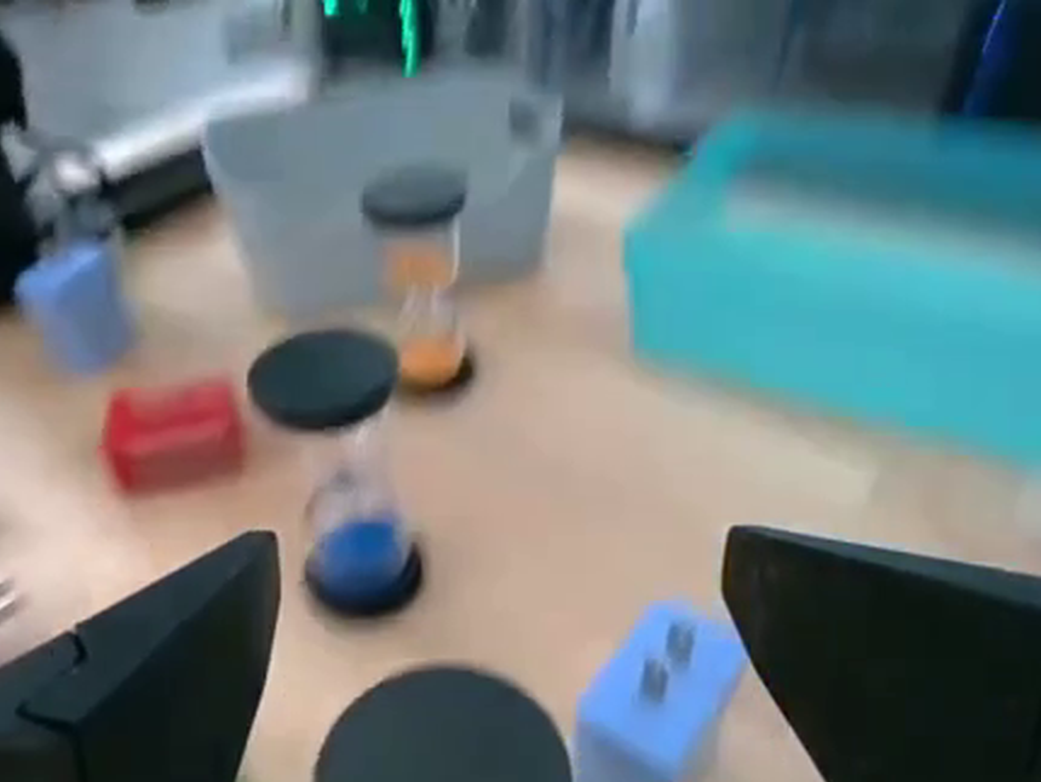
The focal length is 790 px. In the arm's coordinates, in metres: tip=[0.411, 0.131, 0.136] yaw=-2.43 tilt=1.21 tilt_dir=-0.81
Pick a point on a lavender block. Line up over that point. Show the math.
Lavender block: at (659, 691)
Where the gripper would land: (528, 742)
Gap right in the image ≈ 0.035 m
Gap up in the image ≈ 0.036 m
Image right, in the arm's axes = (cos(yaw), sin(yaw)) = (cos(-2.43), sin(-2.43)) = (-0.757, -0.653)
Image up, in the arm's axes = (-sin(yaw), cos(yaw)) = (0.653, -0.757)
Move = gap right × image right + gap up × image up = 0.035 × (-0.757, -0.653) + 0.036 × (0.653, -0.757) = (-0.003, -0.050) m
Goal = tip + move = (0.411, 0.131) + (-0.003, -0.050) = (0.408, 0.081) m
Distance to move = √((-0.003)² + (-0.050)²) = 0.050 m
Lined up before the move (within 0.02 m)? 0.050 ≥ 0.02, so no
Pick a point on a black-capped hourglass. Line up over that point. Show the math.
Black-capped hourglass: at (441, 763)
Where the gripper would land: (528, 742)
Gap right in the image ≈ -0.015 m
Gap up in the image ≈ -0.003 m
Image right, in the arm's axes = (cos(yaw), sin(yaw)) = (cos(-2.43), sin(-2.43)) = (-0.757, -0.653)
Image up, in the arm's axes = (-sin(yaw), cos(yaw)) = (0.653, -0.757)
Move = gap right × image right + gap up × image up = -0.015 × (-0.757, -0.653) + (-0.003) × (0.653, -0.757) = (0.009, 0.012) m
Goal = tip + move = (0.411, 0.131) + (0.009, 0.012) = (0.420, 0.143) m
Distance to move = √(0.009² + 0.012²) = 0.015 m
Lined up before the move (within 0.02 m)? 0.015 < 0.02, so yes
